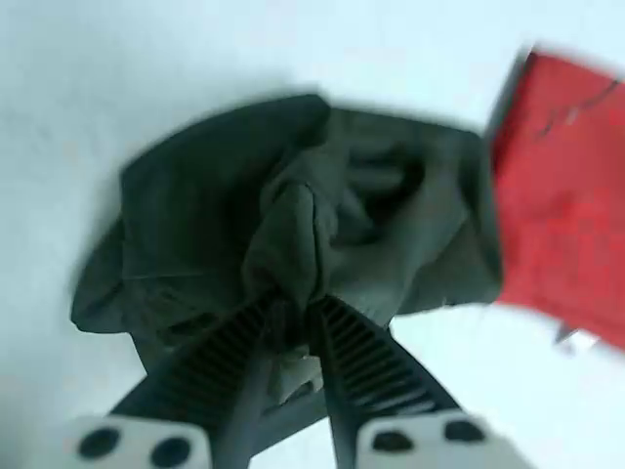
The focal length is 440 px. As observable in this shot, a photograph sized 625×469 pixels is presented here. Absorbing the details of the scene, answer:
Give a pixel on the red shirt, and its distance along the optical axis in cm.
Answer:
(562, 196), 23.2 cm

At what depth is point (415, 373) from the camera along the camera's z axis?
0.307 ft

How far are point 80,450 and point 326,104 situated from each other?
0.183m

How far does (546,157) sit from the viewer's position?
0.235 metres

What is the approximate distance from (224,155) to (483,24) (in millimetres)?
169

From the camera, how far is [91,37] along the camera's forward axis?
8.68 inches

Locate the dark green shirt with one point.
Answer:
(294, 225)

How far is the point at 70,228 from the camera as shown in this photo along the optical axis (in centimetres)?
21.5

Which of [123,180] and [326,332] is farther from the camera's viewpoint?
[123,180]

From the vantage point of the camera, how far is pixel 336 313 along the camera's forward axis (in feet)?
0.394

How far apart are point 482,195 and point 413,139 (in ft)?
0.151

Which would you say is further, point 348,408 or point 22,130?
point 22,130

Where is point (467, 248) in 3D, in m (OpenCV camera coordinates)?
(0.071, 0.007, 0.216)

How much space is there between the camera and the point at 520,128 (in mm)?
238

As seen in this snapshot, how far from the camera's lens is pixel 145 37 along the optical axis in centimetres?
22.5

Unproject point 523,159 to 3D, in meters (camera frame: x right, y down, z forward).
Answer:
(0.107, -0.040, 0.235)

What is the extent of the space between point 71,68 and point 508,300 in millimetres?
251

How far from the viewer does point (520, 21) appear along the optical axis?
25.8 centimetres

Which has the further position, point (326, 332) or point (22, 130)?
point (22, 130)
